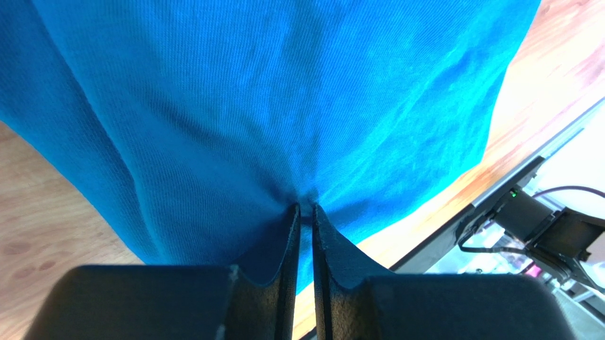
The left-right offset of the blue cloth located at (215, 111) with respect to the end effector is 0.027m left.
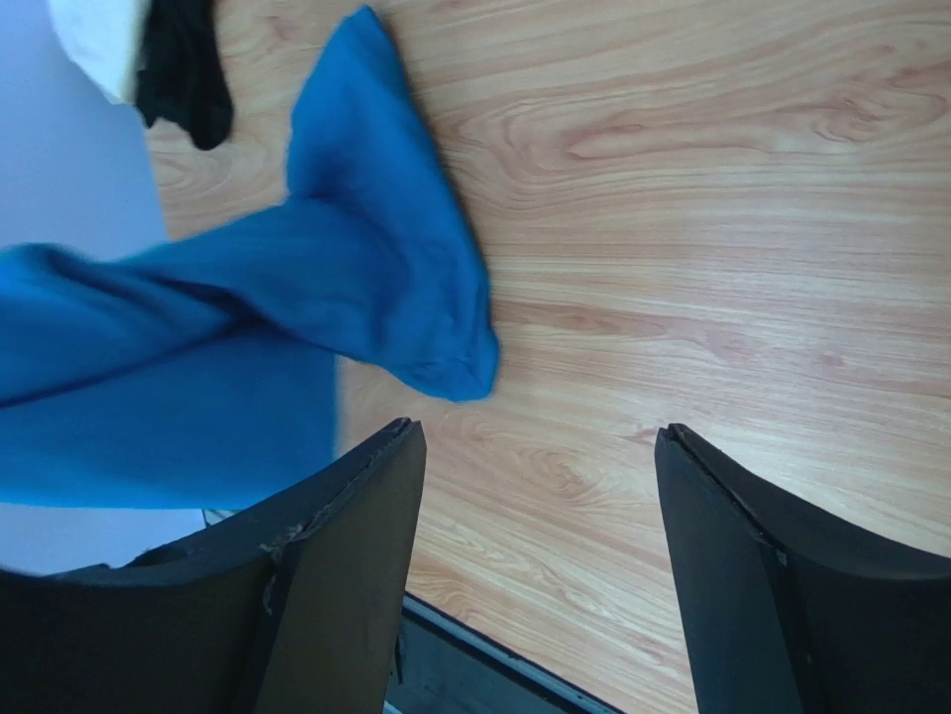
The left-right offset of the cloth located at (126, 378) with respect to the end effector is 0.203m left.
